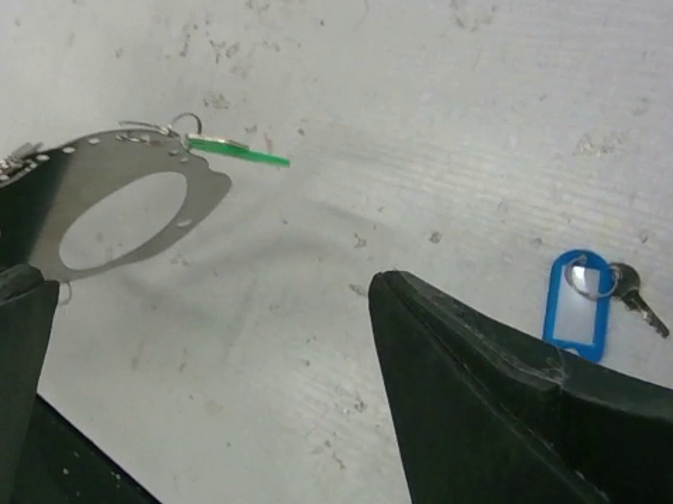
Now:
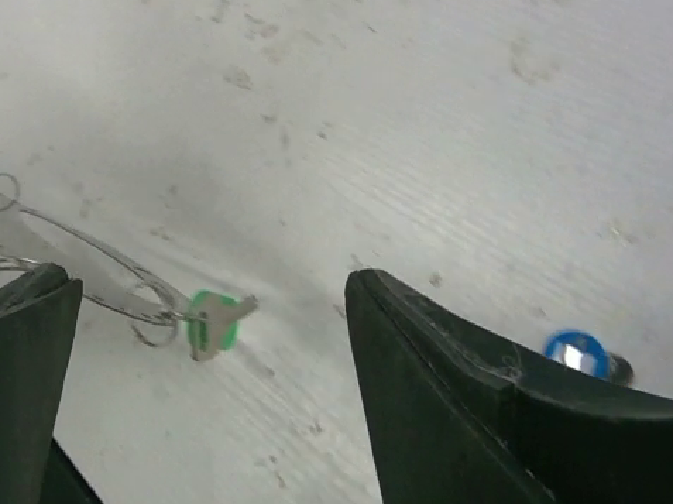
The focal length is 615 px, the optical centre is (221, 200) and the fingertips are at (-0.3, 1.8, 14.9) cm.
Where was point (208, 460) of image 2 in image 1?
[269, 460]
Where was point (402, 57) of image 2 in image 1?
[355, 40]
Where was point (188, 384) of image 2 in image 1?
[236, 394]
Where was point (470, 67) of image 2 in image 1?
[417, 31]
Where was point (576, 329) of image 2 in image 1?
[574, 248]
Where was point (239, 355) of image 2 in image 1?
[274, 354]
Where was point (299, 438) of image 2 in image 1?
[347, 417]
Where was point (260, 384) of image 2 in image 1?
[299, 376]
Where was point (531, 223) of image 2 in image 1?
[508, 160]
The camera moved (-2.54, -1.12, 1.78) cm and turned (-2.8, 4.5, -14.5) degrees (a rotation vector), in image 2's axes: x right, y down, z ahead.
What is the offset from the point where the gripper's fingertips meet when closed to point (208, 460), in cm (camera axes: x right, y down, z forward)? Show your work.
In image 1: (269, 460)
Lens distortion: small
Without the rotation = (269, 460) rotated by (2.8, -4.5, 14.5) degrees = (159, 423)
Parallax in x = 159 - 208 = -49 px
Pixels from centre = 159 - 221 = -62 px
Depth = (focal length × move right - pixels from centre × move ahead) / parallax = (615 × (-2.54) - (-62) × 1.78) / (-49) = (-1562.1 - (-110.36)) / (-49) = -1451.74 / (-49) = 29.6 cm
Right of the camera = (x - centre x) × depth / focal length = (208 - 221) × 29.6 / 615 = -0.6 cm
Down from the camera = (y - centre y) × depth / focal length = (460 - 200) × 29.6 / 615 = 12.5 cm
From the fingertips = (right, down, depth) - fingertips = (-0.6, 12.5, 29.6) - (-0.3, 1.8, 14.9) = (-0.3, 10.7, 14.7) cm
Between the fingers? no
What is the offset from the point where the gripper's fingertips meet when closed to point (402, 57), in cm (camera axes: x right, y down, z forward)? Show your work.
In image 1: (355, 40)
Lens distortion: small
Without the rotation = (355, 40) rotated by (2.8, -4.5, 14.5) degrees = (346, 43)
Parallax in x = 346 - 402 = -56 px
Pixels from centre = 346 - 221 = 125 px
Depth = (focal length × move right - pixels from centre × move ahead) / parallax = (615 × (-2.54) - 125 × 1.78) / (-56) = (-1562.1 - 222.5) / (-56) = -1784.6 / (-56) = 31.9 cm
Right of the camera = (x - centre x) × depth / focal length = (402 - 221) × 31.9 / 615 = 9.4 cm
Down from the camera = (y - centre y) × depth / focal length = (57 - 200) × 31.9 / 615 = -7.4 cm
From the fingertips = (right, down, depth) - fingertips = (9.4, -7.4, 31.9) - (-0.3, 1.8, 14.9) = (9.7, -9.2, 17.0) cm
Between the fingers? no
